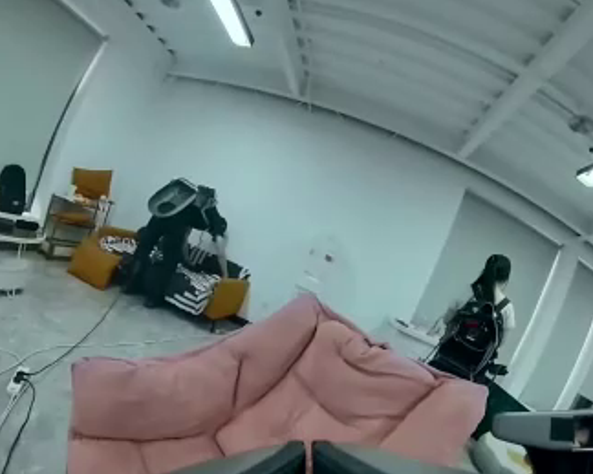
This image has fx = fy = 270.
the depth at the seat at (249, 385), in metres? 0.671 m or so.
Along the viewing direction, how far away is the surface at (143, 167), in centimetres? Maybe 333.5 cm.
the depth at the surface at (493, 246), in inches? Roughly 109.0 in from the viewpoint.
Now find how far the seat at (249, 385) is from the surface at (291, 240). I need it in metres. ~2.318 m
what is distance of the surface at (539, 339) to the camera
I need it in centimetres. I'd estimate 251.4 cm.
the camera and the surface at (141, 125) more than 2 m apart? Yes.
